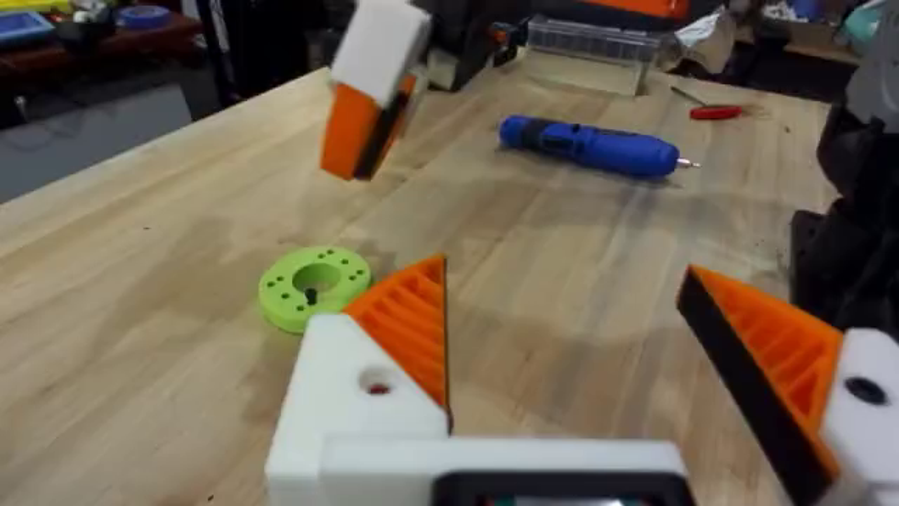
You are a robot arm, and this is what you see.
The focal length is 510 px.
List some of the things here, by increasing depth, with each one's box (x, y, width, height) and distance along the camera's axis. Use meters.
1. green plastic ring: [258, 246, 114, 87]; 0.417 m
2. blue electric screwdriver: [500, 115, 200, 64]; 0.573 m
3. red screwdriver: [671, 86, 72, 35]; 0.723 m
4. clear plastic box: [527, 17, 135, 79]; 0.751 m

